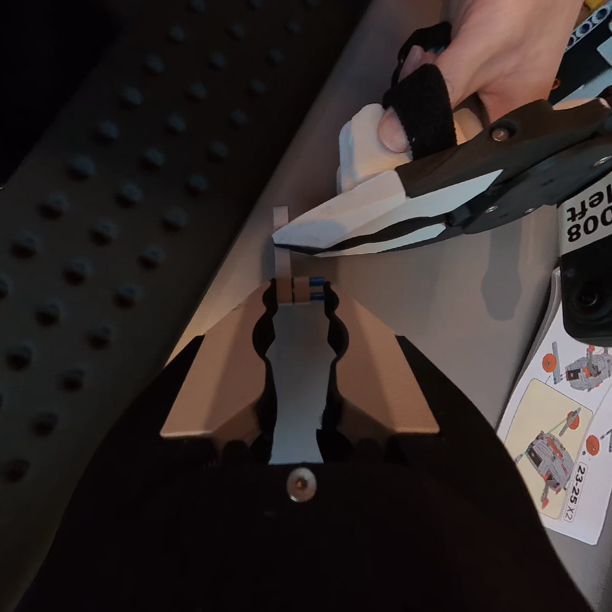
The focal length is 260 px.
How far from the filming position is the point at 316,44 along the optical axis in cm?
15.3

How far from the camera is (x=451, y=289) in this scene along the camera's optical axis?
0.623 feet

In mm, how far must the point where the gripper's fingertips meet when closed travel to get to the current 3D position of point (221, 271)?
50

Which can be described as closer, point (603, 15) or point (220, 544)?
point (220, 544)

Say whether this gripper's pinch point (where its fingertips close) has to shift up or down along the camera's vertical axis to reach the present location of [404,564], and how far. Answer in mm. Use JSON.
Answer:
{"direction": "down", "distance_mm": 54}

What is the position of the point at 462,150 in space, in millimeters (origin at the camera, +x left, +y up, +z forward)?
(-61, 60, 100)

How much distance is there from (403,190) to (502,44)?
71 mm

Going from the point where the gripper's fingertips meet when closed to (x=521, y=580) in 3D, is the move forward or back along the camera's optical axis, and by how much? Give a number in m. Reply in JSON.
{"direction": "back", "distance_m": 0.114}

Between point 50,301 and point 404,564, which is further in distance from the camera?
point 50,301

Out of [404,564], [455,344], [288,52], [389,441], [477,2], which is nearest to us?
[404,564]

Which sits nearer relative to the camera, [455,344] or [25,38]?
[25,38]

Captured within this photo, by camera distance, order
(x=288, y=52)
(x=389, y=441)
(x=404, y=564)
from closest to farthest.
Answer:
(x=404, y=564)
(x=389, y=441)
(x=288, y=52)

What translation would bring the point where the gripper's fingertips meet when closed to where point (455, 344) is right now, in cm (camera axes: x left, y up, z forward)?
(-11.1, -4.2, 3.6)

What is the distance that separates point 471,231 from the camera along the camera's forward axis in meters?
0.17

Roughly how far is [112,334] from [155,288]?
0.03 metres

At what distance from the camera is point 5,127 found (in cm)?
11.9

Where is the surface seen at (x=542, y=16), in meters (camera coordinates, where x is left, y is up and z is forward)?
(-0.097, 0.118, 0.105)

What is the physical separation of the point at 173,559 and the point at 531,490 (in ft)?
0.88

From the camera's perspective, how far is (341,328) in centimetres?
10.0

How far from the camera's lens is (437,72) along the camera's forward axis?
104 mm

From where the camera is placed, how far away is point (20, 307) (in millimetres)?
115

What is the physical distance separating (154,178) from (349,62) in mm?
157

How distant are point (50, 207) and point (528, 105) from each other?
204mm

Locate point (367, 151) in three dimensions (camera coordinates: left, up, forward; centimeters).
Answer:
(-2.9, 7.2, 12.0)

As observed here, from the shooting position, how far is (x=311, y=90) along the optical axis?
15.8cm

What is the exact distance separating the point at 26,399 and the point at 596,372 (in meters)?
0.37

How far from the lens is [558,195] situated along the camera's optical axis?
0.474ft
